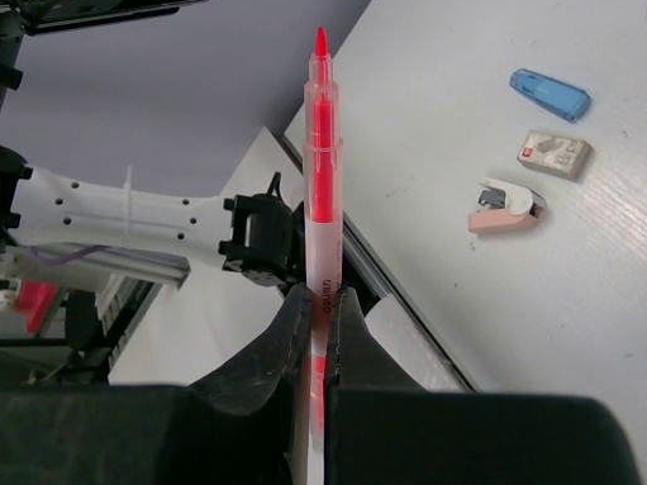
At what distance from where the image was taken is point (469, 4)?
554mm

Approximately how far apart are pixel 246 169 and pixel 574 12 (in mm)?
519

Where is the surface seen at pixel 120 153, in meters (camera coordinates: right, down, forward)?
(-0.297, -0.130, 0.738)

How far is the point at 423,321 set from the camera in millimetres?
495

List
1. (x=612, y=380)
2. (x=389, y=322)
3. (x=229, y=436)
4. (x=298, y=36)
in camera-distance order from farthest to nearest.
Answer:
(x=298, y=36) > (x=389, y=322) > (x=612, y=380) > (x=229, y=436)

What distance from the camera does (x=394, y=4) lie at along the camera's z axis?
654 millimetres

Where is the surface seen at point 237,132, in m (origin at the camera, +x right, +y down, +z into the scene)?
(-0.136, -0.175, 0.792)

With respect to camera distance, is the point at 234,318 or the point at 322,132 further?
the point at 234,318

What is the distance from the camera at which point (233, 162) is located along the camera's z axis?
0.822m

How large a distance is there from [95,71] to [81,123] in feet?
0.252

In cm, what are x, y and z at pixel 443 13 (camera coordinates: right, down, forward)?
(14.4, -27.4, 58.1)

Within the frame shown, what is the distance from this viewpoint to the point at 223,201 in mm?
507

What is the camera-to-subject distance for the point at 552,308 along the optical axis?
0.401m

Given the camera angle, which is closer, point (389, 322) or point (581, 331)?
point (581, 331)

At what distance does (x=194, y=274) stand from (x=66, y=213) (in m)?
0.409

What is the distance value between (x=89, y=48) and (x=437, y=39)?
437 millimetres

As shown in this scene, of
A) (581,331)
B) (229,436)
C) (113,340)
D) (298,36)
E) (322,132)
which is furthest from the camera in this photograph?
(113,340)

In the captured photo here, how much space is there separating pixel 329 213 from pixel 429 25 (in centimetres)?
54.9

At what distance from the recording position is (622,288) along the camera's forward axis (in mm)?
366

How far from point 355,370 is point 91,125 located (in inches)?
28.25

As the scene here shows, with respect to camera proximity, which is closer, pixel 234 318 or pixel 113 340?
pixel 234 318

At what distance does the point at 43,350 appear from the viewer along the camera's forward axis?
2.382 m

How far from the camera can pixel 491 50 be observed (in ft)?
1.687
